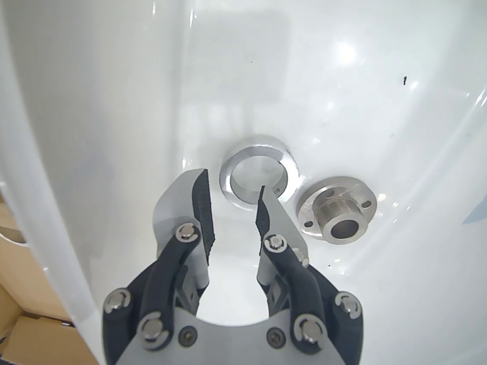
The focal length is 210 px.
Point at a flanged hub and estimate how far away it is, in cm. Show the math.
Position in the image: (336, 215)
Edges: (321, 239), (349, 177)
Size in the image = sqrt((349 - 321)^2 + (239 - 177)^2) = 68 px
Physical size ≈ 4.8 cm
Distance from the camera = focal length * physical size / size in the image = 210 * 4.8 / 68 = 14.8 cm
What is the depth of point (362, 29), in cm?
9.8
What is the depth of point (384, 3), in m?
0.091
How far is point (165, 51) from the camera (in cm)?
10.8
